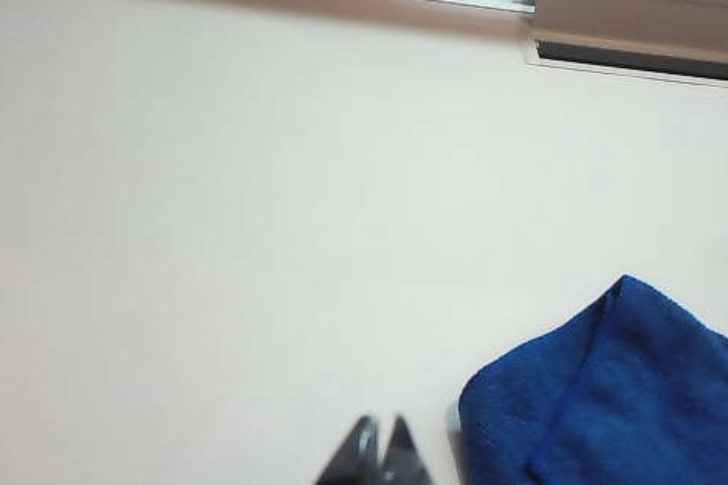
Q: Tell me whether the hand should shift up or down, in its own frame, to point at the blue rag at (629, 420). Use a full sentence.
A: For pointing at the blue rag at (629, 420), the required vertical shift in the tool frame is down.
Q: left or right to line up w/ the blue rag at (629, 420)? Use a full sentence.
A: The blue rag is positioned to the gripper's right.
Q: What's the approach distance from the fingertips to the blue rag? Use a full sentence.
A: To be level with the blue rag, the gripper must still advance 13.5 centimetres.
